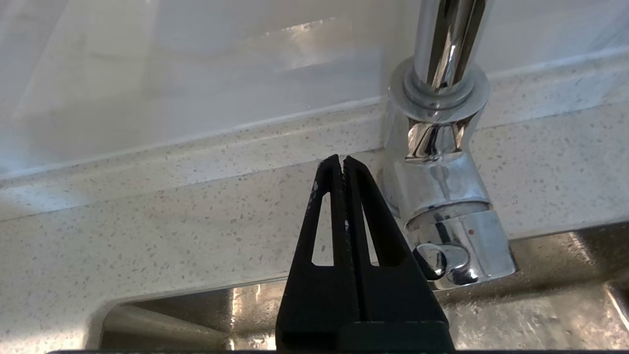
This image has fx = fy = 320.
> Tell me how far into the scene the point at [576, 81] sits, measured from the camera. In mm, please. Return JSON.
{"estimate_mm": 243}
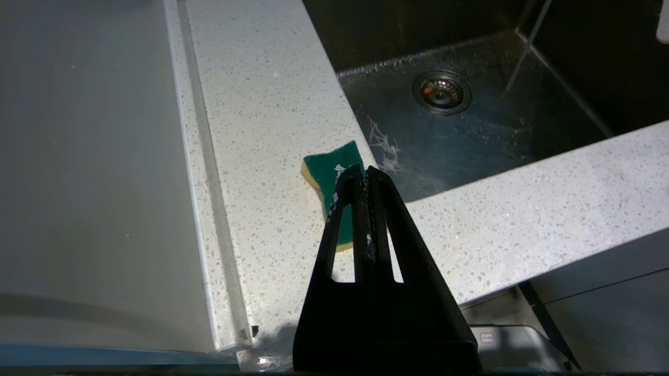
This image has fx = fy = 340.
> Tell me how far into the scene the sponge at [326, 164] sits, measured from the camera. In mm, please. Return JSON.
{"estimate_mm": 318}
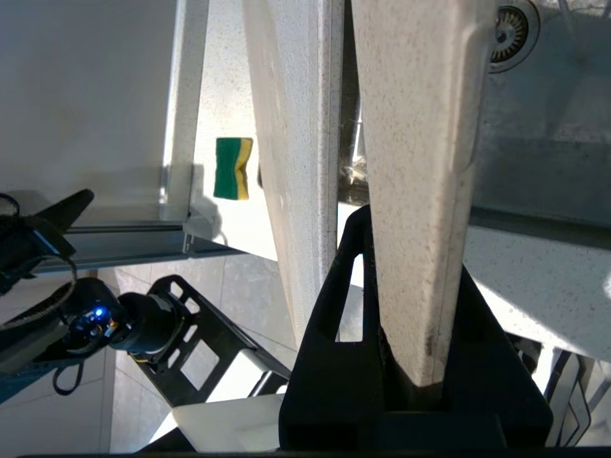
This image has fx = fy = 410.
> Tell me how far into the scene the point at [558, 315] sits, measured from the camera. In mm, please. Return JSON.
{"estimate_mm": 370}
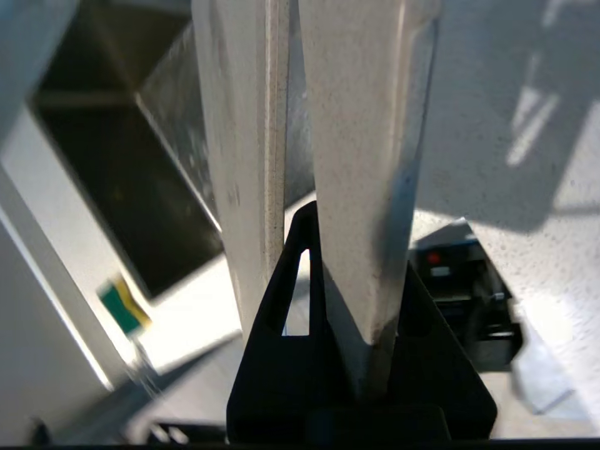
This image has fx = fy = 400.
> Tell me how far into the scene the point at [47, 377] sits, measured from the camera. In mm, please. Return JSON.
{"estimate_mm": 692}
